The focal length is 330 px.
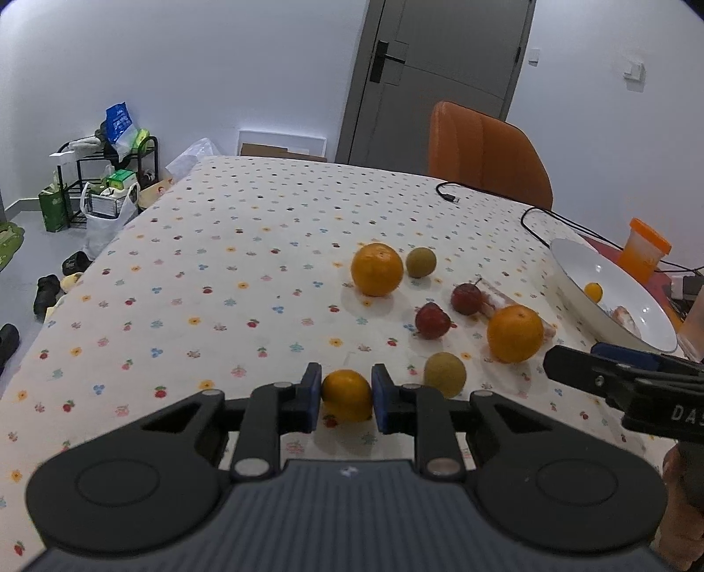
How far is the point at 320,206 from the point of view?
358mm

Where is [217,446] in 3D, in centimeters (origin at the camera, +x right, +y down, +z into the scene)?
(-3.6, 4.2, 7.8)

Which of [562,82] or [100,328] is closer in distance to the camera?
[100,328]

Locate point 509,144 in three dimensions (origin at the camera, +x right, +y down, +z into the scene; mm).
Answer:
(420, -389, 718)

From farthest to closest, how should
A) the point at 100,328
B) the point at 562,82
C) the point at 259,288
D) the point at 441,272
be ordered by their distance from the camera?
the point at 562,82 → the point at 441,272 → the point at 259,288 → the point at 100,328

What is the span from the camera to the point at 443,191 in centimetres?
50.7

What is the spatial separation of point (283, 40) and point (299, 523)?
175.5 centimetres

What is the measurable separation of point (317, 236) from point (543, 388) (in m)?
0.23

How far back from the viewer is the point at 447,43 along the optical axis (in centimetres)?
126.4

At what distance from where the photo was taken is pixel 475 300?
9.54 inches

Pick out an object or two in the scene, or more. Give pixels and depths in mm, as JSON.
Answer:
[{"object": "small orange", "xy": [346, 395], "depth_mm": 126}, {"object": "flower-print cloth", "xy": [211, 273], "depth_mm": 228}]

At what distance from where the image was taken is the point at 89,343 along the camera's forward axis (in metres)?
0.15

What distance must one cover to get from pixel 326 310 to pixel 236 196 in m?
0.20

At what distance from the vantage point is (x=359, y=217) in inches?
13.91

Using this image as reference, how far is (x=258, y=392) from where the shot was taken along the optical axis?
9.4 centimetres

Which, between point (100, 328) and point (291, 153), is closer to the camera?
point (100, 328)

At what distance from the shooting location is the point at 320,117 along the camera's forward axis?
1491 mm

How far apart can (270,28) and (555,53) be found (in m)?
1.40
